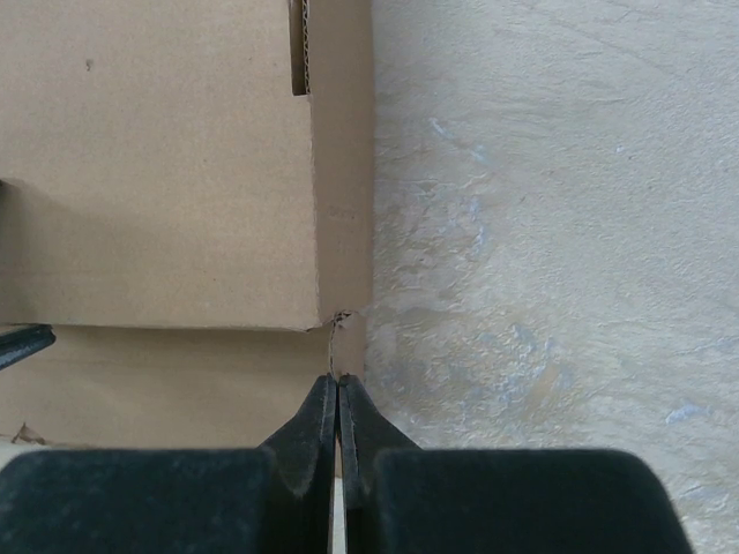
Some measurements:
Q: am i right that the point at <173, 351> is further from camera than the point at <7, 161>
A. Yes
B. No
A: A.
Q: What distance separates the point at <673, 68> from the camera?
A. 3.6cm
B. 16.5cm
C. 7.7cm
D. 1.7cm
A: B.
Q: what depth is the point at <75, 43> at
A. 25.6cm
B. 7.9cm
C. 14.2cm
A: C.
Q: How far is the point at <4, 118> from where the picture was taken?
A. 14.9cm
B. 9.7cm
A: A.
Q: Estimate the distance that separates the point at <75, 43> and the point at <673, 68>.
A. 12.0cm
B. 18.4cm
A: B.
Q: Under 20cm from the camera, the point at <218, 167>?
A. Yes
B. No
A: A.
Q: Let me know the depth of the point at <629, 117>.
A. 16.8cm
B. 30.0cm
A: A.
